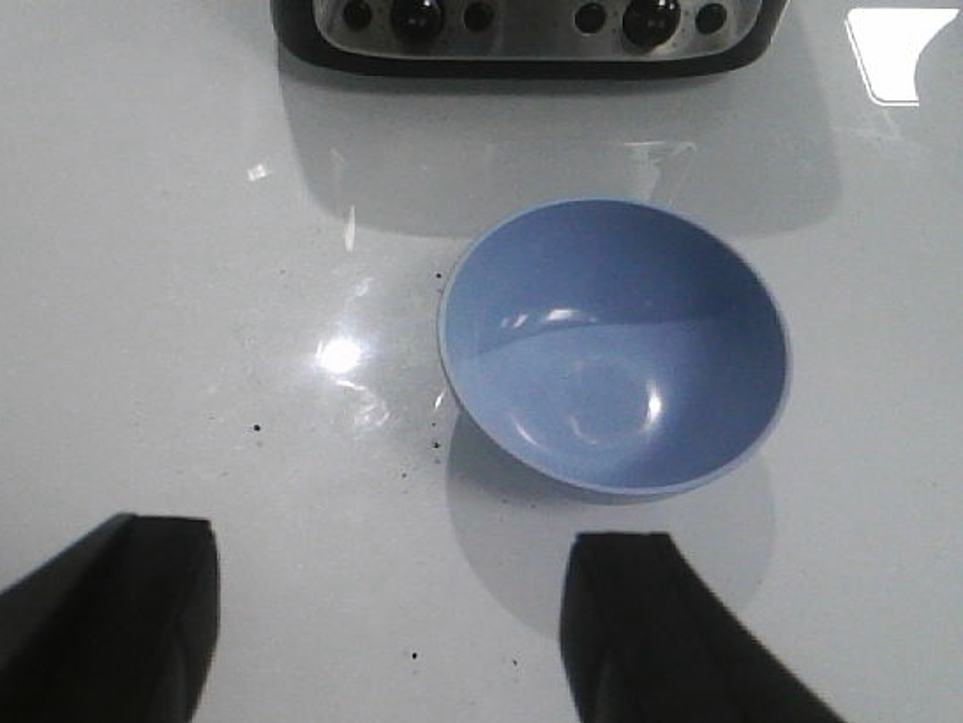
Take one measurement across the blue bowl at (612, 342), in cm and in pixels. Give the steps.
Actual size ~ 13.4 cm
Opposite edges: (458, 268), (771, 425)
Apparent size = sqrt((771 - 458)**2 + (425 - 268)**2) = 350 px
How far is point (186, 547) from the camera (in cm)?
10.7
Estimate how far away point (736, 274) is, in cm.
35.6
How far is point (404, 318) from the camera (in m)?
0.406
